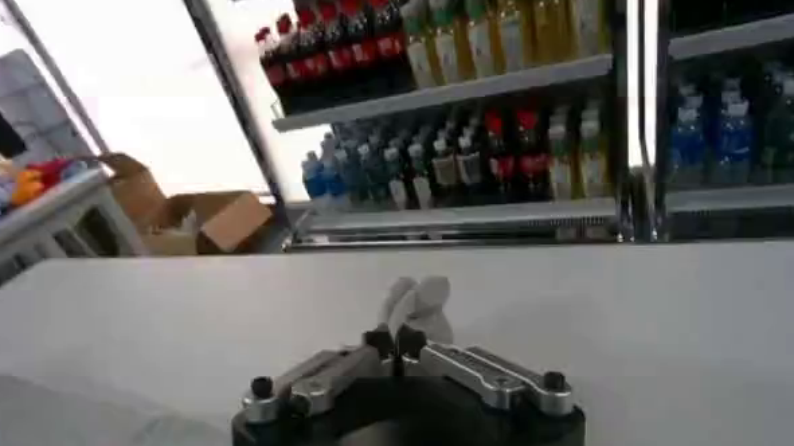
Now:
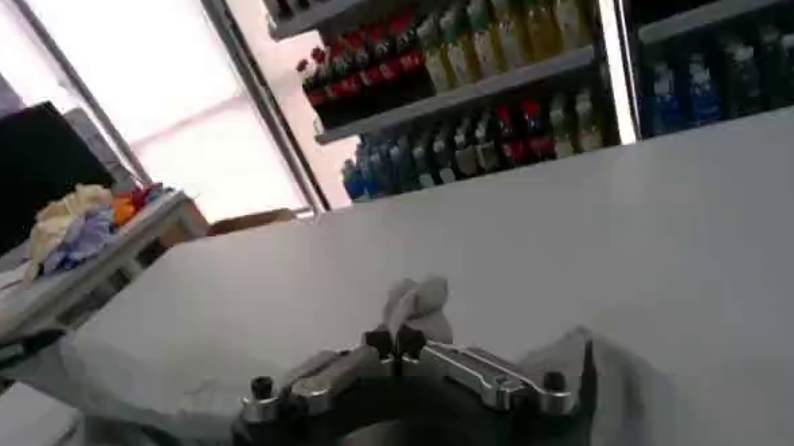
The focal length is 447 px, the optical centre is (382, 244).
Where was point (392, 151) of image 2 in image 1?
[361, 149]
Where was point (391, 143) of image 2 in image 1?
[361, 139]
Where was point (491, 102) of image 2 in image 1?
[481, 104]
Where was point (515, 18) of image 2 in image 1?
[521, 7]
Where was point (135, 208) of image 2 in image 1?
[42, 186]
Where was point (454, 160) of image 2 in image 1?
[432, 169]
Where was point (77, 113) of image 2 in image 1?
[19, 55]
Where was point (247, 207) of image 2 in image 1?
[207, 183]
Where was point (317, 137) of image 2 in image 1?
[275, 122]
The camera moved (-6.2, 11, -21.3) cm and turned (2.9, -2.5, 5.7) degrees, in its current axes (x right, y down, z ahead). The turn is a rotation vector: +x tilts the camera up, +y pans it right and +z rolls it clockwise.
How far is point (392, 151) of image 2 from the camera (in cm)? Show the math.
Same point in image 1: (361, 149)
Lens distortion: small
Corrected for the turn = (361, 149) rotated by (-2.9, 2.5, -5.7) degrees = (372, 174)
Shift in y = 174 - 151 = 23 px
Pixels from centre = 174 - 244 = -70 px
Depth = (focal length × move down - pixels from centre × move ahead) / shift = (447 × 11 - (-70) × (-21.3)) / 23 = (4917 - 1491) / 23 = 3426 / 23 = 149.0 cm
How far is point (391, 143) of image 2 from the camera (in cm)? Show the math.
Same point in image 1: (361, 139)
Lens distortion: small
Corrected for the turn = (361, 139) rotated by (-2.9, 2.5, -5.7) degrees = (372, 164)
Shift in y = 164 - 143 = 21 px
Pixels from centre = 164 - 244 = -80 px
Depth = (focal length × move down - pixels from centre × move ahead) / shift = (447 × 11 - (-80) × (-21.3)) / 21 = (4917 - 1704) / 21 = 3213 / 21 = 153.0 cm
